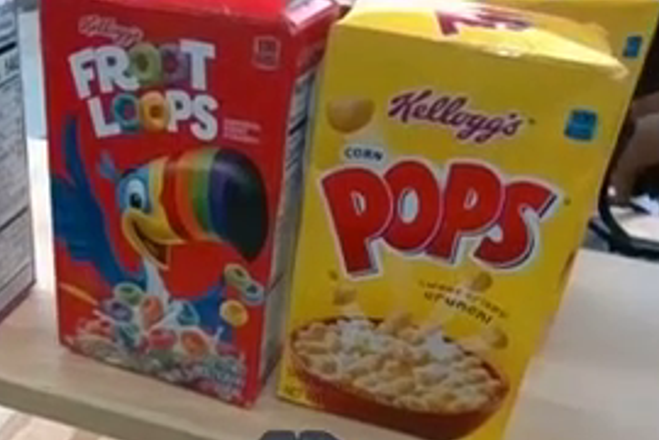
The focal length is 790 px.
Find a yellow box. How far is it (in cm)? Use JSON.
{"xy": [474, 91], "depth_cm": 19.5}
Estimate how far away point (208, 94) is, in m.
0.209
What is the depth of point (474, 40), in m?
0.191
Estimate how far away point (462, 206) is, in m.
0.210
